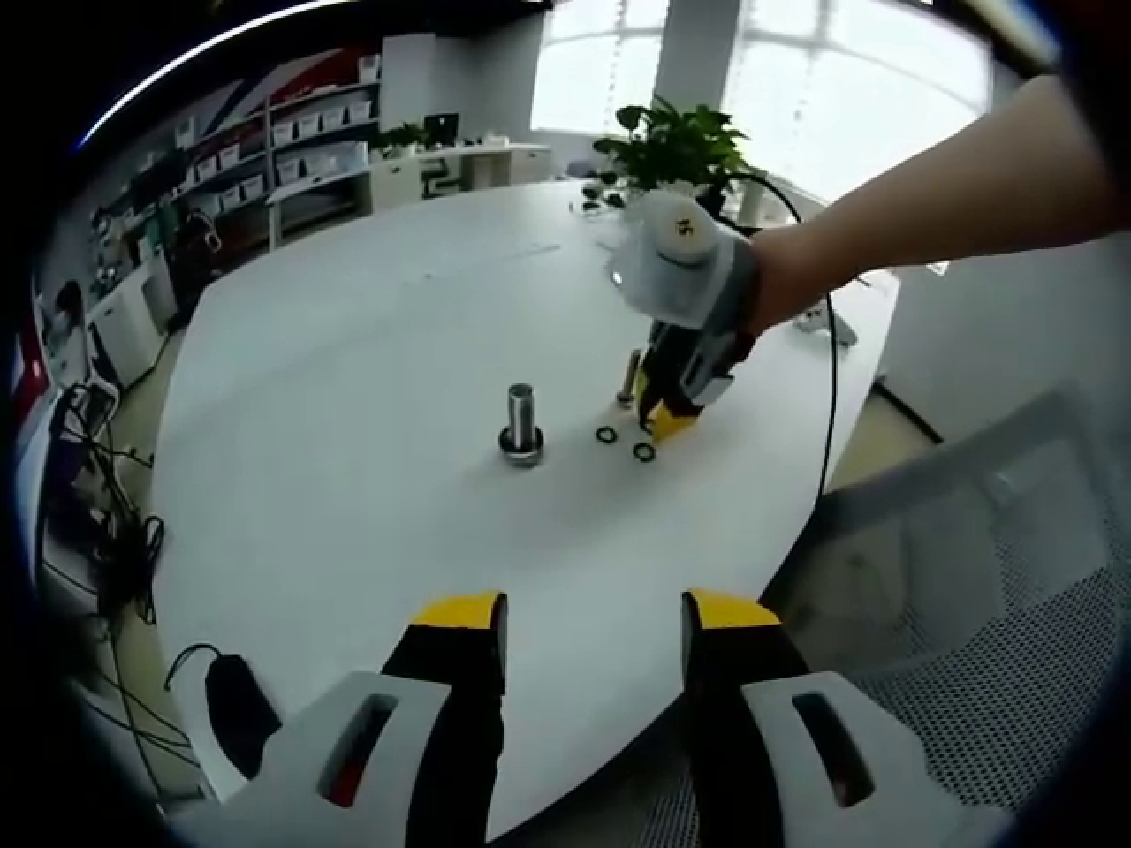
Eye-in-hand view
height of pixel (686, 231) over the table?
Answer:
0.195 m.
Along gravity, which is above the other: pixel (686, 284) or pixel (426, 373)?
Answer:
Pixel (686, 284).
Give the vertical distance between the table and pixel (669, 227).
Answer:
0.195 m.
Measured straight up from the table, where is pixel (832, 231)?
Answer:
0.216 m.
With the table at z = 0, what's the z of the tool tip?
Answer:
0.117 m.
